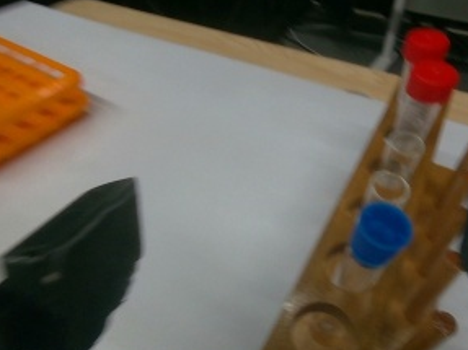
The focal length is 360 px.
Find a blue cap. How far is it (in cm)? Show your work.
Pixel: (382, 235)
Edge pixels: (354, 258), (400, 211)
Apparent size = √((400 - 354)² + (258 - 211)²) = 66 px
Actual size ≈ 2.0 cm
Depth = focal length × actual size / apparent size = 360 × 2.0 / 66 = 10.9 cm
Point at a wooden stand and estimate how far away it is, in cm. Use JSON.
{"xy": [341, 331], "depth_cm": 12.4}
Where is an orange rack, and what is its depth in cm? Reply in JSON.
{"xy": [0, 96], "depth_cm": 29.9}
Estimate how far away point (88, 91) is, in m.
0.386
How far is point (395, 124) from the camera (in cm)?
18.9
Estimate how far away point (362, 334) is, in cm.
12.3
